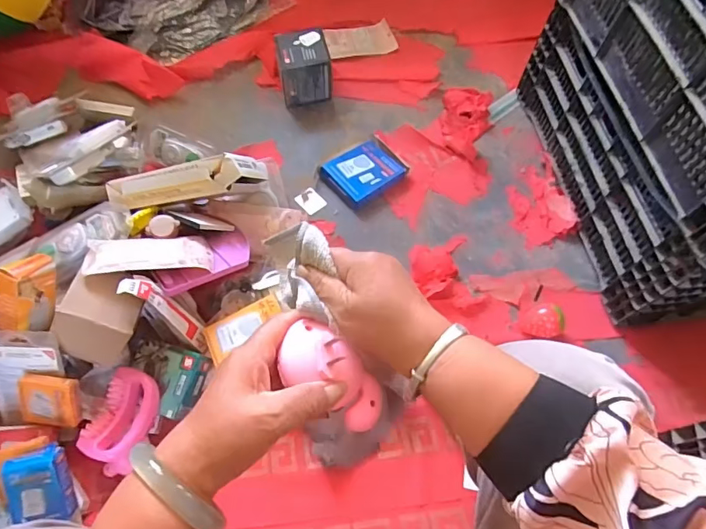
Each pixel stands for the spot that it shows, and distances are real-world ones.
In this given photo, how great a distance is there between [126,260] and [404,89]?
0.753m

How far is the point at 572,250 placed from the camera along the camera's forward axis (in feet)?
3.174

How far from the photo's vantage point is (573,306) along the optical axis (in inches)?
35.43

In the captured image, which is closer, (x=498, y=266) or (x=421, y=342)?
(x=421, y=342)

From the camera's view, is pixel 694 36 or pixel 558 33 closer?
pixel 694 36

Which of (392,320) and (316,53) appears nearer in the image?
(392,320)

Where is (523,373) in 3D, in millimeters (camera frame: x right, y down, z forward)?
(107, 69, 310)

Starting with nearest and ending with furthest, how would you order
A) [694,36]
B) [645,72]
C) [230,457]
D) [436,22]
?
[230,457]
[694,36]
[645,72]
[436,22]

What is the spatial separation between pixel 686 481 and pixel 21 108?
1.205 meters

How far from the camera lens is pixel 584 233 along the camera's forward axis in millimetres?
964

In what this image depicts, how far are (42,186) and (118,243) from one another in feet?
0.741

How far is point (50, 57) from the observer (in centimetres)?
110.9

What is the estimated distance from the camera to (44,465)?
623mm

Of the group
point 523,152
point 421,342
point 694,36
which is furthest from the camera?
point 523,152

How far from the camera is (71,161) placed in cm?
78.9

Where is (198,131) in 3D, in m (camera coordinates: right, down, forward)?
(-0.340, -0.293, 1.031)

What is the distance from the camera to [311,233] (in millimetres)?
354

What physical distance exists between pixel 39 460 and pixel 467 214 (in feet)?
2.748

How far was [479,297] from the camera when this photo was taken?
898 millimetres

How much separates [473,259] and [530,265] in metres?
0.113

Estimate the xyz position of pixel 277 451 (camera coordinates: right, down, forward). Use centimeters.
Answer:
(-12.1, 29.7, 75.5)

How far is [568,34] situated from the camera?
0.938 meters

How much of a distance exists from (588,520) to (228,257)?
645mm
